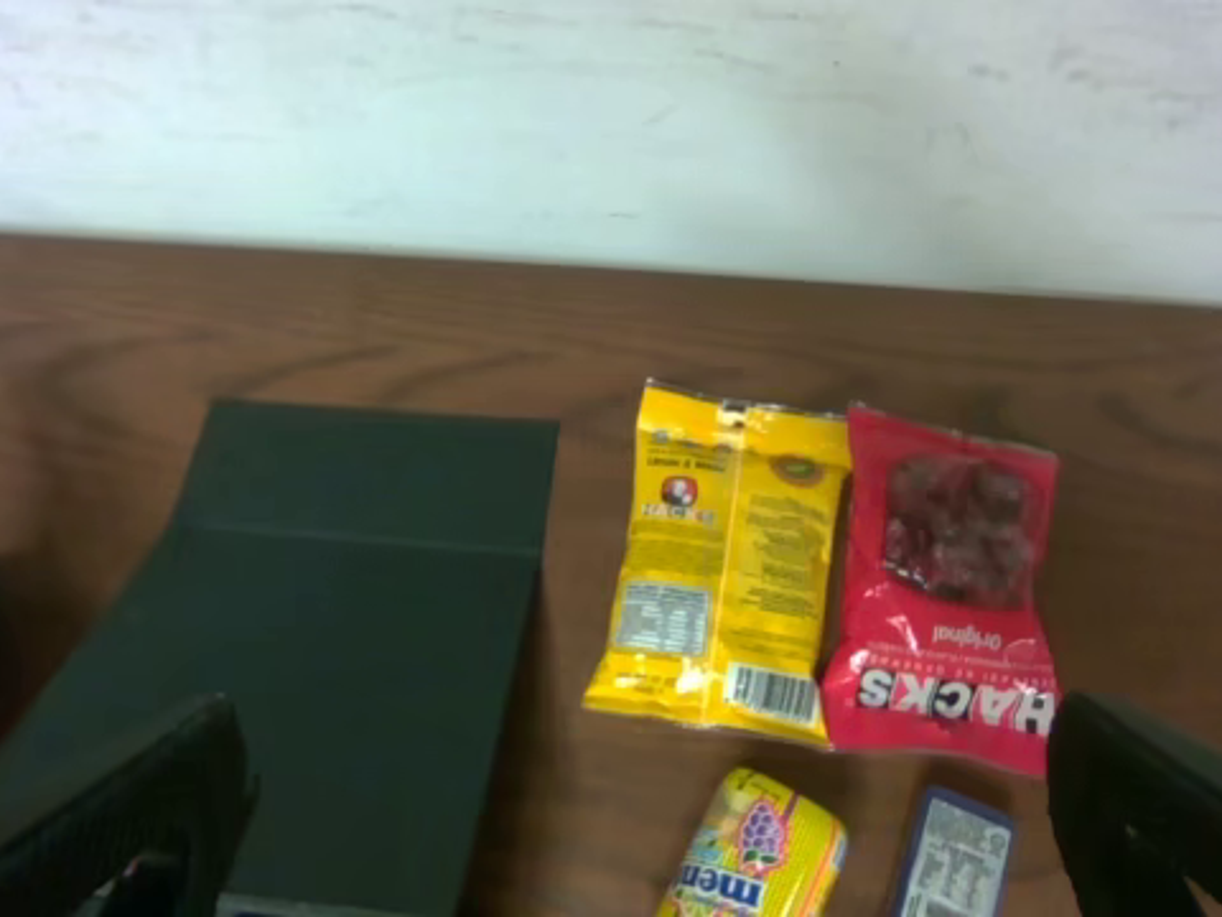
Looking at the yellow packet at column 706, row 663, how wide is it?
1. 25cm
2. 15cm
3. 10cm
3
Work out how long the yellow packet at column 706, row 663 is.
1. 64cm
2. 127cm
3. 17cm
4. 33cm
3
